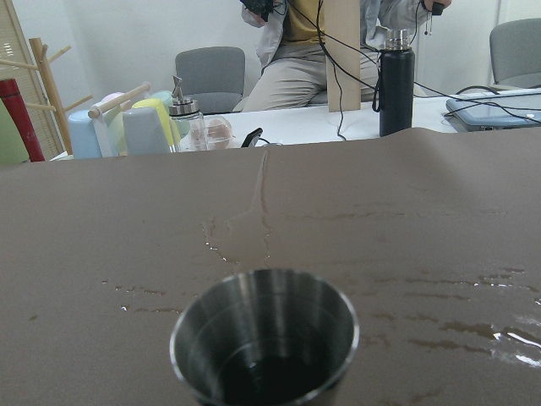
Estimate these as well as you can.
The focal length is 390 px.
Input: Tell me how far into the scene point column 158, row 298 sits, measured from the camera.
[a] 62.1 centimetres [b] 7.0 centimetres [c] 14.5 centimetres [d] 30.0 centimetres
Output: d
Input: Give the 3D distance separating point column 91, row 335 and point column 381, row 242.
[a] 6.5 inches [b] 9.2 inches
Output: b
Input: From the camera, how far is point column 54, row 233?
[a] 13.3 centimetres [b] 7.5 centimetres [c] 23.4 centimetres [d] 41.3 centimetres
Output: d
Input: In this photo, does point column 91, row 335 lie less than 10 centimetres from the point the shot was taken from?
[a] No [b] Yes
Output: a
